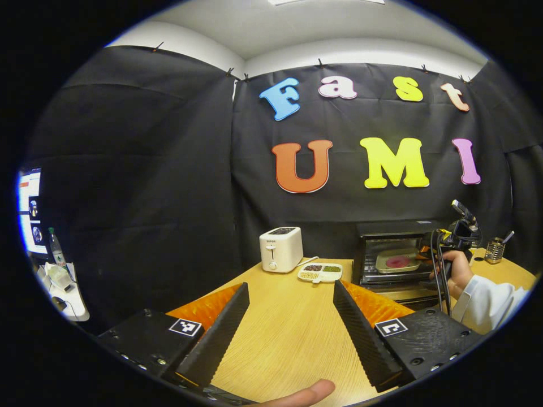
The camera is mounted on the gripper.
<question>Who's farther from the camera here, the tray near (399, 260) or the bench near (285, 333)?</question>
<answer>The tray</answer>
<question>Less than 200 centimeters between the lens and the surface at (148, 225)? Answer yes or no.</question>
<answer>Yes</answer>
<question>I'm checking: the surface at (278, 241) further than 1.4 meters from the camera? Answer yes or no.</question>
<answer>No</answer>
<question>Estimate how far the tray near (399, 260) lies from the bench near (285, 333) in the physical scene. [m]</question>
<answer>0.436 meters</answer>
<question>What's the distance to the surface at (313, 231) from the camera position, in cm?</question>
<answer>82.3 centimeters</answer>
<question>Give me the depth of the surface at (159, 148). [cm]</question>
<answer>66.6 centimeters</answer>
